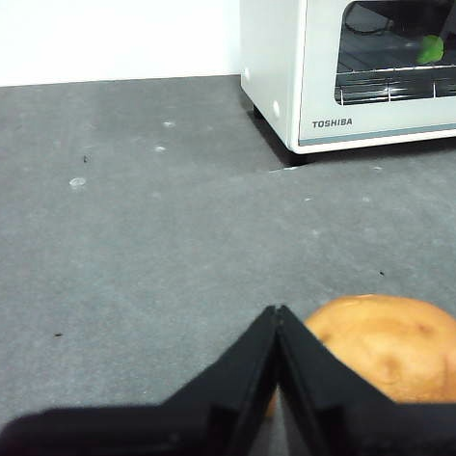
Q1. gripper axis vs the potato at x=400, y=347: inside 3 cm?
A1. Nope

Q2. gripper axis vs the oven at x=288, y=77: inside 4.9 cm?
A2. Nope

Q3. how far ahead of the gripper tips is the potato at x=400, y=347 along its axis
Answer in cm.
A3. Roughly 5.7 cm ahead of the tips.

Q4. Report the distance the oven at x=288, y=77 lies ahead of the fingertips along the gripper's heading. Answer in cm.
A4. About 31.9 cm along the axis.

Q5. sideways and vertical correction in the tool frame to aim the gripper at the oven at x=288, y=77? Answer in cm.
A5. Aligning the claw with the oven at x=288, y=77 in the tool frame takes 1.0 cm right and 6.3 cm up.

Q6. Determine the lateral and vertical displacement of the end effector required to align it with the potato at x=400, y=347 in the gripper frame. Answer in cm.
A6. The gripper should go 5.3 cm right and 4.3 cm down.

